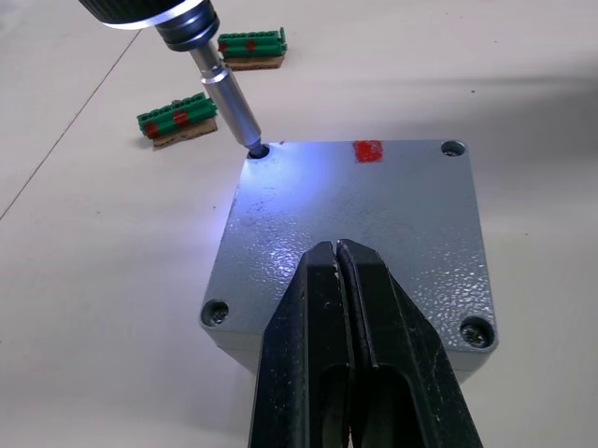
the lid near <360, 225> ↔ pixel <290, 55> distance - 20.2 cm
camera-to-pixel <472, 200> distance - 11.0 cm
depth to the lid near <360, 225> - 10.9 cm
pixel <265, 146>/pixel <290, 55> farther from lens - pixel <290, 55>
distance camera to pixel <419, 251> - 10.2 cm
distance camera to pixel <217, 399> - 13.8 cm
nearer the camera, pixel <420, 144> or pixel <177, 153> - pixel <420, 144>
